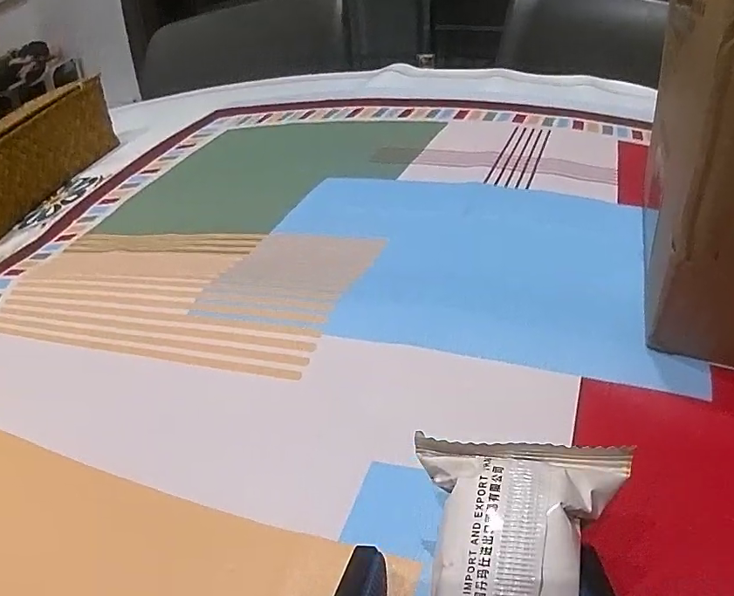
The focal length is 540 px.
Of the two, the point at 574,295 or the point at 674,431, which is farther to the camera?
the point at 574,295

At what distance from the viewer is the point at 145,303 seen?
264 mm

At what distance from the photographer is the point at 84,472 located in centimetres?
17.9

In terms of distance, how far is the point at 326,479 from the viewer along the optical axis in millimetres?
160

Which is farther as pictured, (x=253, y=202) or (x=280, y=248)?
(x=253, y=202)

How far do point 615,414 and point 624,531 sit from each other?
0.045 m

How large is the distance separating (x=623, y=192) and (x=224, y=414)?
0.834 ft

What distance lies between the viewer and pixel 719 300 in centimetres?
15.5

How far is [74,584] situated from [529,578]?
148mm

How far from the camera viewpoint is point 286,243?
28.4 cm

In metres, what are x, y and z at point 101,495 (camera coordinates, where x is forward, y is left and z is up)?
(0.170, 0.100, -0.064)

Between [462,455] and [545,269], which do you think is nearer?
[462,455]

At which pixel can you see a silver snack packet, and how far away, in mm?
(511,556), 88 mm

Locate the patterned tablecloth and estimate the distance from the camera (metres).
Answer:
(131, 399), 0.207 metres

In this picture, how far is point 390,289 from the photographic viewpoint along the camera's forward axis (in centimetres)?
23.5

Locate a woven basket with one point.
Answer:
(0, 181)

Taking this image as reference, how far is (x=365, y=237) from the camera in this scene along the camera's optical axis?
277mm

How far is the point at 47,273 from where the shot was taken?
32.7 centimetres

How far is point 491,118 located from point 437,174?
13.3cm

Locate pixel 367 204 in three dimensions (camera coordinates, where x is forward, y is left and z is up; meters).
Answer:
(0.309, 0.001, 0.054)
